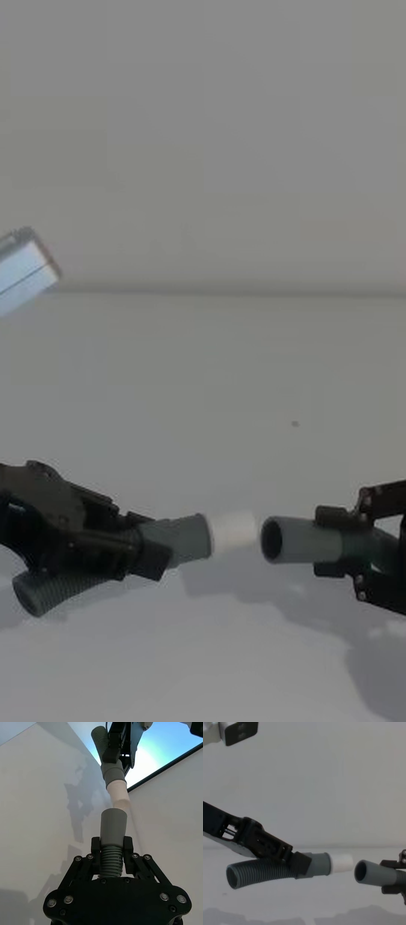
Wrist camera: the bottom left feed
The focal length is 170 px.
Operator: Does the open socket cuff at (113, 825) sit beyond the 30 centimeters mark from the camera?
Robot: nope
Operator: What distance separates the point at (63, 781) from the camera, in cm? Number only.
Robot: 38.6
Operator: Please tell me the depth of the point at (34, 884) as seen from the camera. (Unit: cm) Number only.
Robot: 20.0
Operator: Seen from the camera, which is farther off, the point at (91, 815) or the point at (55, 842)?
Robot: point at (91, 815)
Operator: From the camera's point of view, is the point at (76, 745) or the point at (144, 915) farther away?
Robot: point at (76, 745)
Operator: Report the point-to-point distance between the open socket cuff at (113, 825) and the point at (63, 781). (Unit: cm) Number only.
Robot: 25.9
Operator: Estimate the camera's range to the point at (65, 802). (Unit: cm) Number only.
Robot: 34.5
